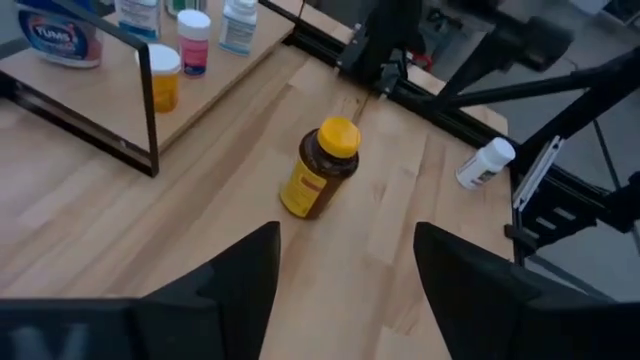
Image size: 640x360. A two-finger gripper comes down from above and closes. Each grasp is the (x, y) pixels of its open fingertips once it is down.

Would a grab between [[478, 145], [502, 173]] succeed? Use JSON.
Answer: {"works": true}

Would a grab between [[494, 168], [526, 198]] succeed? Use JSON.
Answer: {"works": false, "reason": "finger_hits_object"}

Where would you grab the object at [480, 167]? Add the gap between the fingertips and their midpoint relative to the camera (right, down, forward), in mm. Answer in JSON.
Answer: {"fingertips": [[476, 144], [506, 173]], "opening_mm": 68, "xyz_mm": [288, -41, 549]}

